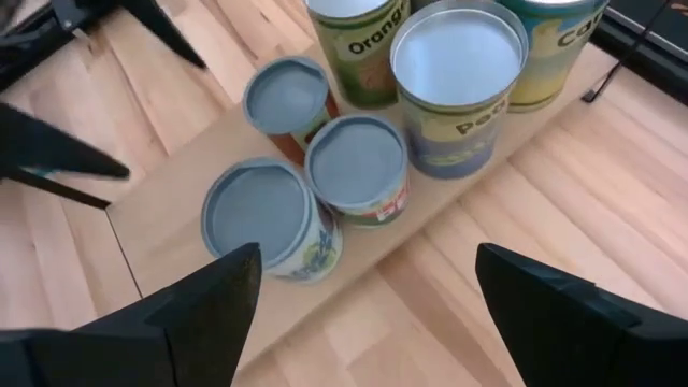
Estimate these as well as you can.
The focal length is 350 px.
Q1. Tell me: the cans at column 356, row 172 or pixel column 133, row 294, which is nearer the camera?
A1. The cans at column 356, row 172.

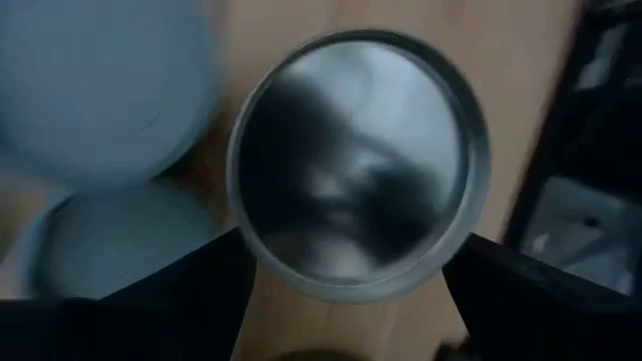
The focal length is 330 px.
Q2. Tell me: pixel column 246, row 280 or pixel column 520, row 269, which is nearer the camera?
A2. Pixel column 520, row 269.

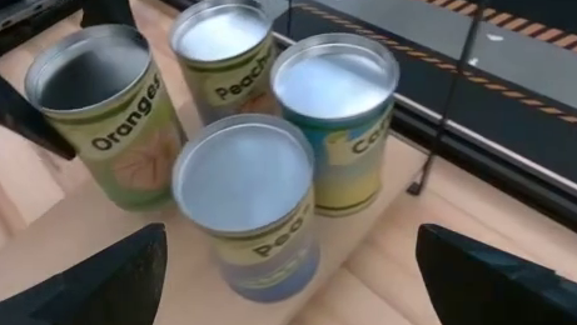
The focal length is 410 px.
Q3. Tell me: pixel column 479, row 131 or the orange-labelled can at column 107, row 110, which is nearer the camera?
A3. The orange-labelled can at column 107, row 110.

